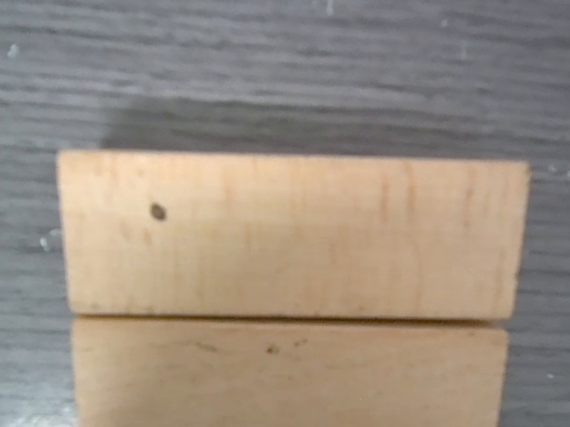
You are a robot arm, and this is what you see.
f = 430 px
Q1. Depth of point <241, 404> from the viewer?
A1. About 7.1 cm.

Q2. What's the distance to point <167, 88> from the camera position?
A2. About 8.3 cm.

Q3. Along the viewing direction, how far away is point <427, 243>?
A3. About 6.9 cm.

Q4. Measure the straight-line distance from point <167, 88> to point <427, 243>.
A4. About 5.3 cm.

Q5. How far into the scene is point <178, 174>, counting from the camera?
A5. About 6.9 cm.

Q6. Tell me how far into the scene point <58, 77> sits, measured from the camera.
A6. About 8.3 cm.

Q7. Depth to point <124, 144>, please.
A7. About 8.4 cm.

